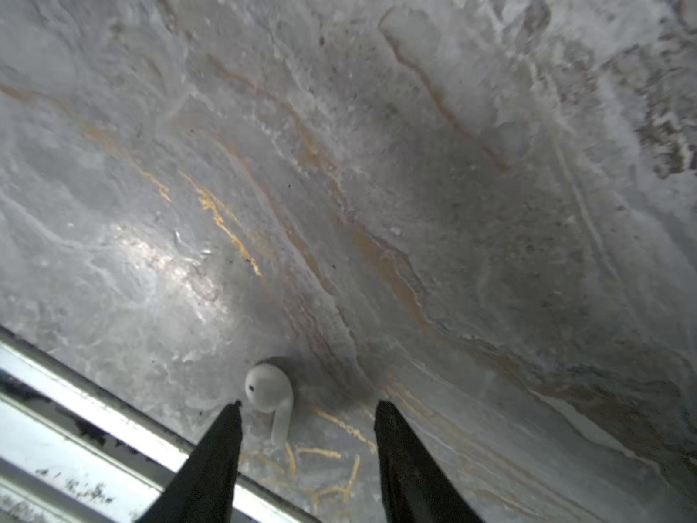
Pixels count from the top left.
How far into the scene is the white earbud located at 268,393, counting from the camera?
A: 18.6 cm
B: 30.9 cm
C: 11.2 cm
C: 11.2 cm
Could you work out the distance between the spot at pixel 36,337 and the white earbud located at 268,393?
A: 9.0 cm
B: 5.4 cm
A: 9.0 cm
Camera distance of the spot at pixel 43,290?
A: 4.5 cm
B: 2.1 cm
C: 9.4 cm
C: 9.4 cm
Depth estimate for the spot at pixel 129,483, please.
A: 10.8 cm
B: 5.0 cm
A: 10.8 cm
Tell which is farther away: the spot at pixel 582,382 or the spot at pixel 36,337.
A: the spot at pixel 582,382
B: the spot at pixel 36,337
A: the spot at pixel 582,382
How far from the camera would you say the spot at pixel 333,456 is?
A: 43.1 cm
B: 12.2 cm
C: 23.0 cm
B: 12.2 cm
